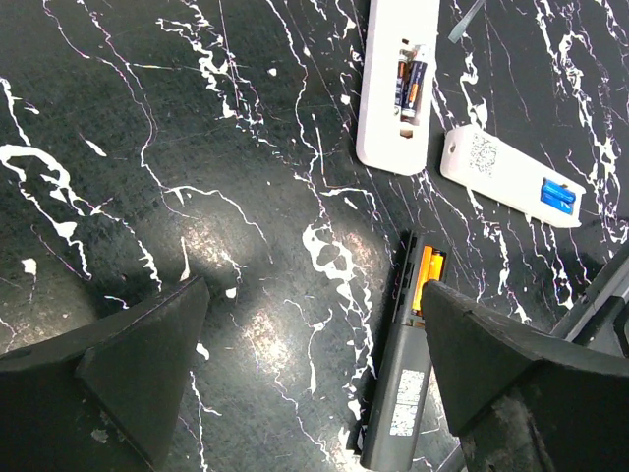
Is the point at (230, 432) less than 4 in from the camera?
No
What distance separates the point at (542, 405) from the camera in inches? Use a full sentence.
The z-distance from the camera to the point at (542, 405) is 2.8 in.
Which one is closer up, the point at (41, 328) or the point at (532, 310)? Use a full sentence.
Looking at the point at (41, 328) and the point at (532, 310), what sits nearer the lens is the point at (41, 328).
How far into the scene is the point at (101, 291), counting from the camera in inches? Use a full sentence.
The camera is separated from the point at (101, 291) by 7.0 in.
